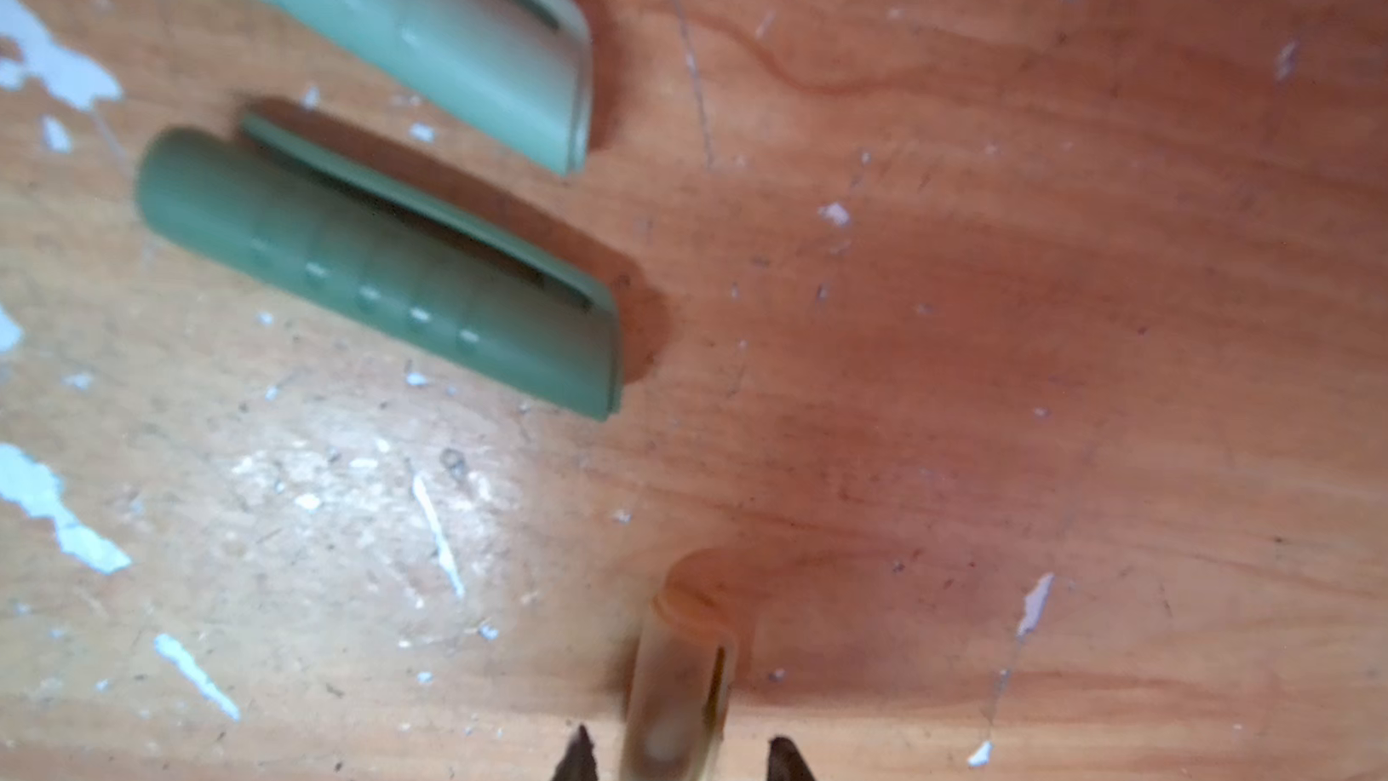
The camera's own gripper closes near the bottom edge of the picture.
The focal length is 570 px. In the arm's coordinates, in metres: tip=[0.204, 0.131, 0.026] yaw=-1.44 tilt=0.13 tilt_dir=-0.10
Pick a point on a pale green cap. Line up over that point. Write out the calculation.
Pale green cap: at (451, 36)
Spot straight below the gripper: (673, 707)
Gap right in the image ≈ -0.025 m
Gap up in the image ≈ 0.097 m
Image right, in the arm's axes = (cos(yaw), sin(yaw)) = (cos(-1.44), sin(-1.44)) = (0.130, -0.991)
Image up, in the arm's axes = (-sin(yaw), cos(yaw)) = (0.991, 0.130)
Move = gap right × image right + gap up × image up = -0.025 × (0.130, -0.991) + 0.097 × (0.991, 0.130) = (0.093, 0.037) m
Goal = tip + move = (0.204, 0.131) + (0.093, 0.037) = (0.297, 0.168) m
Distance to move = √(0.093² + 0.037²) = 0.100 m
Lined up to begin with (within 0.02 m)? 0.100 ≥ 0.02, so no
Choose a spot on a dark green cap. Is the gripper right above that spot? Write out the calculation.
Dark green cap: at (379, 274)
Spot straight below the gripper: (673, 707)
Gap right in the image ≈ -0.036 m
Gap up in the image ≈ 0.074 m
Image right, in the arm's axes = (cos(yaw), sin(yaw)) = (cos(-1.44), sin(-1.44)) = (0.130, -0.991)
Image up, in the arm's axes = (-sin(yaw), cos(yaw)) = (0.991, 0.130)
Move = gap right × image right + gap up × image up = -0.036 × (0.130, -0.991) + 0.074 × (0.991, 0.130) = (0.069, 0.045) m
Goal = tip + move = (0.204, 0.131) + (0.069, 0.045) = (0.273, 0.176) m
Distance to move = √(0.069² + 0.045²) = 0.082 m
Lined up (within 0.02 m)? 0.082 ≥ 0.02, so no
